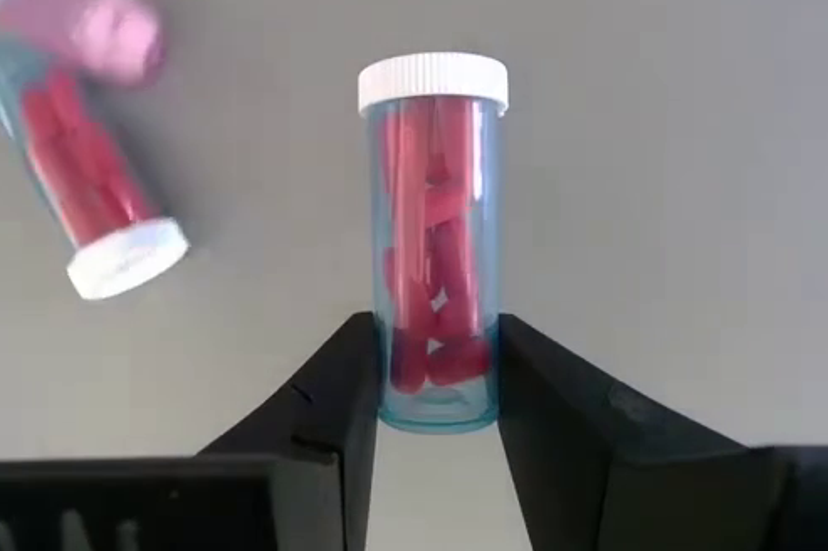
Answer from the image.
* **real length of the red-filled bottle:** 6.3 cm.
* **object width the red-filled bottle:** 2.2 cm.
